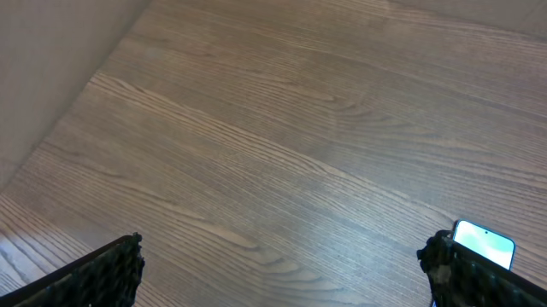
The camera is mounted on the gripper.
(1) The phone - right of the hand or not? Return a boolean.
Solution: True
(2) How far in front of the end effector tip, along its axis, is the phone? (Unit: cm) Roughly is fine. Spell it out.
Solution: Twenty-two centimetres.
